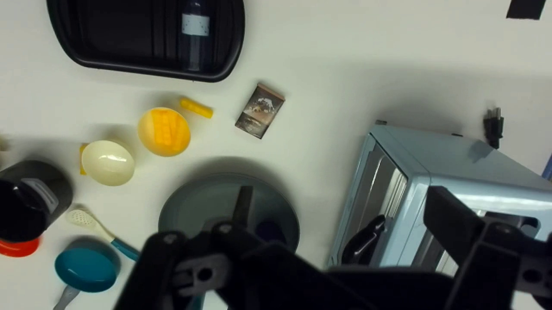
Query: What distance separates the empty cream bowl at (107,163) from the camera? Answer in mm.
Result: 523 millimeters
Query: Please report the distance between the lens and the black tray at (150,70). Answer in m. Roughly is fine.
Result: 0.45 meters
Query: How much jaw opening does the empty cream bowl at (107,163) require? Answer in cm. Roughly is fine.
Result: 8 centimeters
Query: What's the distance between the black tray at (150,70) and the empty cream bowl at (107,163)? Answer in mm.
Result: 182 millimeters
